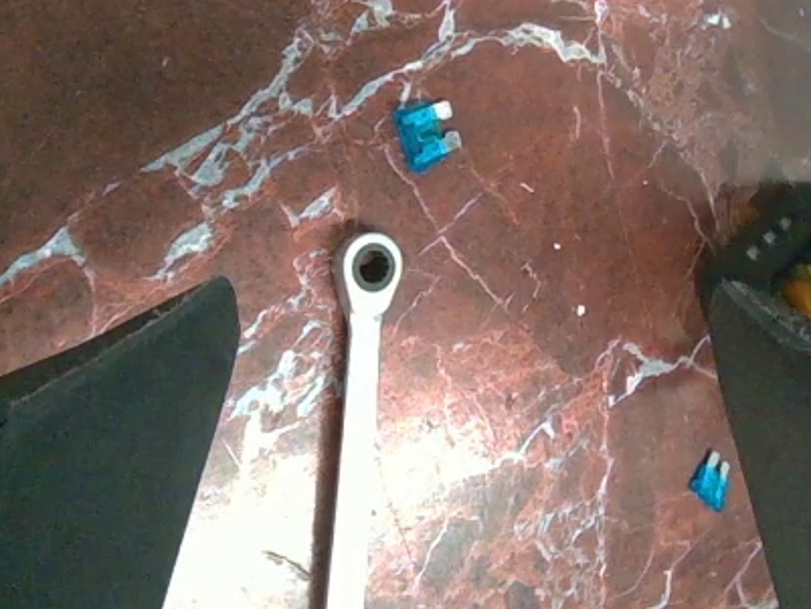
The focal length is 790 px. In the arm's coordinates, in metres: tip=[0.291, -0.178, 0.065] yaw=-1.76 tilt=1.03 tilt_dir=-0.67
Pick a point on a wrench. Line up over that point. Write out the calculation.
Wrench: pixel (367, 272)
Spot straight below the gripper: (285, 262)
Offset right in the picture ≈ 0.023 m
Offset up in the picture ≈ -0.004 m
Picture right, in the arm's axes = (cos(yaw), sin(yaw)) = (cos(-1.76), sin(-1.76)) = (-0.188, -0.982)
Picture up, in the arm's axes = (-sin(yaw), cos(yaw)) = (0.982, -0.188)
Move = offset right × picture right + offset up × picture up = 0.023 × (-0.188, -0.982) + (-0.004) × (0.982, -0.188) = (-0.008, -0.022) m
New position = tip + move = (0.291, -0.178) + (-0.008, -0.022) = (0.283, -0.200) m
Distance to move = √((-0.008)² + (-0.022)²) = 0.023 m
Lined up already (within 0.02 m)? 0.023 ≥ 0.02, so no
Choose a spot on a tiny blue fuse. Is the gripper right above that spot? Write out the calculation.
Tiny blue fuse: pixel (425, 142)
Spot straight below the gripper: (285, 262)
Offset right in the picture ≈ 0.043 m
Offset up in the picture ≈ 0.033 m
Picture right, in the arm's axes = (cos(yaw), sin(yaw)) = (cos(-1.76), sin(-1.76)) = (-0.188, -0.982)
Picture up, in the arm's axes = (-sin(yaw), cos(yaw)) = (0.982, -0.188)
Move = offset right × picture right + offset up × picture up = 0.043 × (-0.188, -0.982) + 0.033 × (0.982, -0.188) = (0.024, -0.048) m
New position = tip + move = (0.291, -0.178) + (0.024, -0.048) = (0.315, -0.226) m
Distance to move = √(0.024² + (-0.048)²) = 0.054 m
Lined up (within 0.02 m)? 0.054 ≥ 0.02, so no
